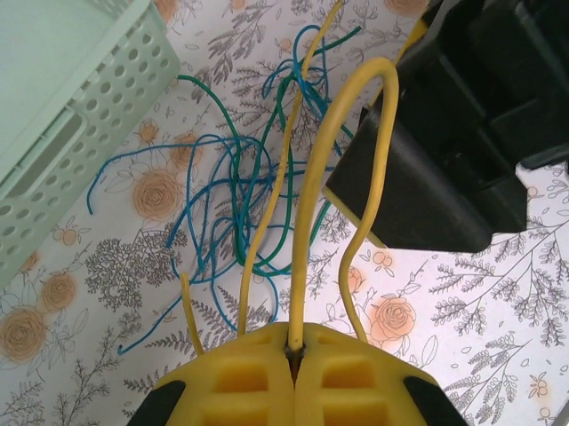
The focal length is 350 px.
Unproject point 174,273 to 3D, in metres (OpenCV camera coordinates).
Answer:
(-0.085, 0.045, 0.259)

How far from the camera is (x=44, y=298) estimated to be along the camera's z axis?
0.872ft

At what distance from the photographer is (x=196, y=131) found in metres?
0.279

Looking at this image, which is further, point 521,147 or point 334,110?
point 521,147

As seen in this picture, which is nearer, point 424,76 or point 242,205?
point 424,76

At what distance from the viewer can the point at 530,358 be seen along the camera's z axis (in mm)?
224

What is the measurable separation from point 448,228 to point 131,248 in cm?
23.3

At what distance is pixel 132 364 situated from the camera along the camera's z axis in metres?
0.250

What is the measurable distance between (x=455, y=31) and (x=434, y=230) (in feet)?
0.194

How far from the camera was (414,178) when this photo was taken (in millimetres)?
104

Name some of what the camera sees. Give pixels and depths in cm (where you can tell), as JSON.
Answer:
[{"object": "flowered counter", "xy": [462, 337], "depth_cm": 23.1}, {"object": "yellow cable", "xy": [303, 222]}]

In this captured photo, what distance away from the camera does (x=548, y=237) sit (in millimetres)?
237

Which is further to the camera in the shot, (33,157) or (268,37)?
(268,37)

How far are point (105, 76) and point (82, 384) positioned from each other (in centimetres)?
21.9

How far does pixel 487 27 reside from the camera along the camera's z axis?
77 millimetres

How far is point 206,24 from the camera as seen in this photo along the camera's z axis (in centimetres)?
29.6

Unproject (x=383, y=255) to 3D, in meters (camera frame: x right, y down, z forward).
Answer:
(0.068, 0.030, 0.246)

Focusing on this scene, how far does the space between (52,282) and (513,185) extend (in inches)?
12.10
